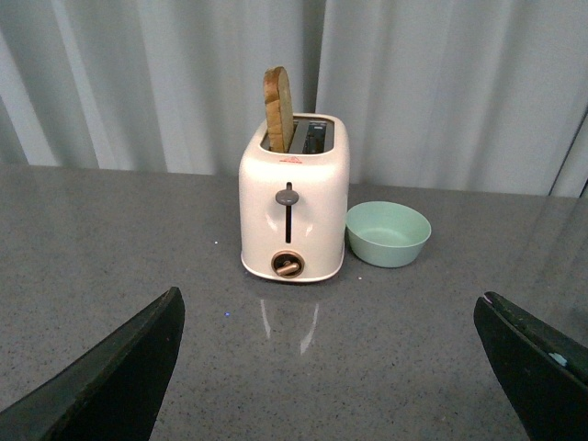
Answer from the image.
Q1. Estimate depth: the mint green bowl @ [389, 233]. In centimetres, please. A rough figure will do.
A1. 57 centimetres.

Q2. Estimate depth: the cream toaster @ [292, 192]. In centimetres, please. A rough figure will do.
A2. 37 centimetres.

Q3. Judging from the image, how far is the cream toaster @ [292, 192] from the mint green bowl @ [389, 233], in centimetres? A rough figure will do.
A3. 25 centimetres.

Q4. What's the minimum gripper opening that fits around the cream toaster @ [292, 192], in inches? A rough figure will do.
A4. 5 inches.

